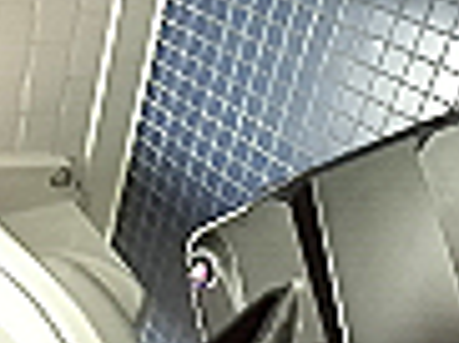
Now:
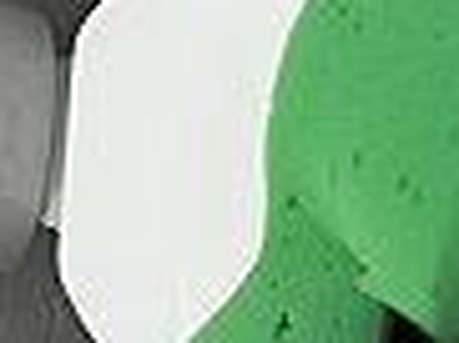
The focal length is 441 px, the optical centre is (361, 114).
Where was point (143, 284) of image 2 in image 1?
out of view
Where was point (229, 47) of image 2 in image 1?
out of view
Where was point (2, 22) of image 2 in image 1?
out of view
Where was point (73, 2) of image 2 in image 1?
out of view
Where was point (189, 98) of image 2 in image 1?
out of view
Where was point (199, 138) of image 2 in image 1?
out of view
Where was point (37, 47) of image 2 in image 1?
out of view
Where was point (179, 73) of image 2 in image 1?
out of view
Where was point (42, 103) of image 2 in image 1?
out of view
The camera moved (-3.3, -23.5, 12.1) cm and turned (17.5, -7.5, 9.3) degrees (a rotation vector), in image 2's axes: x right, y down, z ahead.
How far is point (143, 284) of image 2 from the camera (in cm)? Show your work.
Match in image 1: out of view, so can't triangulate
Estimated depth ~ 40.7 cm
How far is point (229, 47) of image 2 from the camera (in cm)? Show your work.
Match in image 1: out of view, so can't triangulate
Estimated depth ~ 36.3 cm
